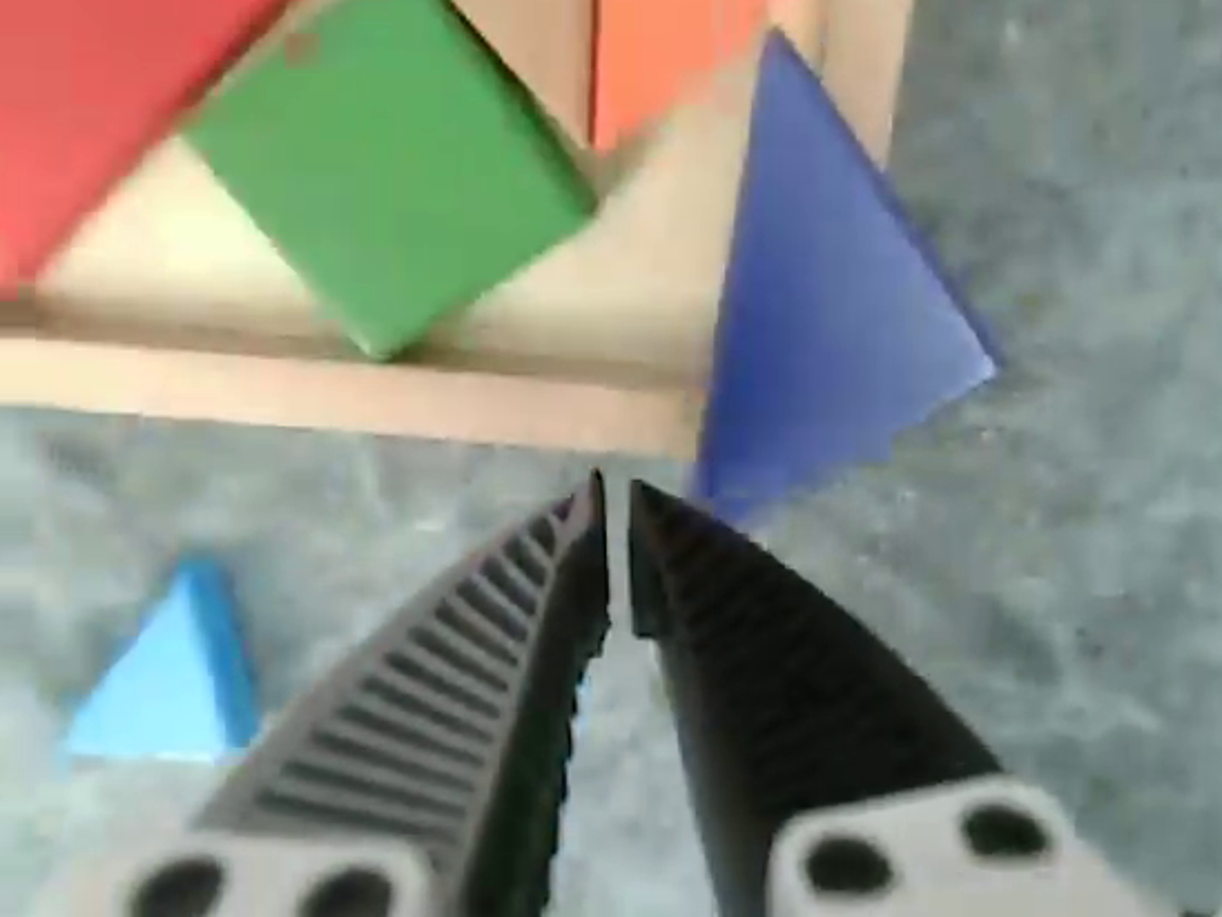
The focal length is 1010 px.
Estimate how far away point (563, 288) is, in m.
0.127
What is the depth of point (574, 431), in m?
0.129
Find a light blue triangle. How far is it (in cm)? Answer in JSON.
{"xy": [175, 697], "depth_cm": 14.9}
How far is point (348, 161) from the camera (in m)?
0.114
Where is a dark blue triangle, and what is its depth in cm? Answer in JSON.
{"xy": [844, 344], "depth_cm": 11.3}
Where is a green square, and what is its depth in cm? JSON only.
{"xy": [380, 146], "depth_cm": 11.3}
